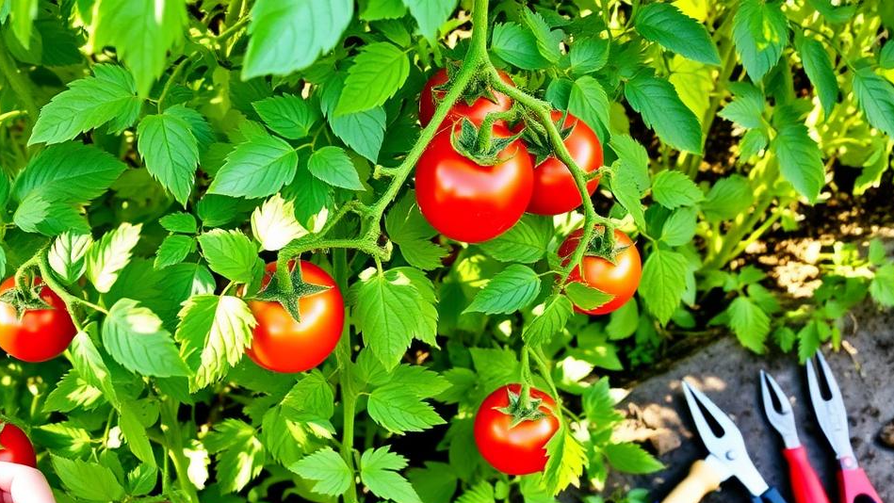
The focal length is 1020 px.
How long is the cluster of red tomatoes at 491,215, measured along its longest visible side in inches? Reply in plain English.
close to 8.9 inches
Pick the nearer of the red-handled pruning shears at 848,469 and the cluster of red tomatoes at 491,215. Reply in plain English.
Looks like the cluster of red tomatoes.
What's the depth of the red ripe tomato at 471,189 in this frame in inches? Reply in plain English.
21.7 inches or so.
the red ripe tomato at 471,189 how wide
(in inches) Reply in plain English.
The red ripe tomato at 471,189: about 2.6 inches.
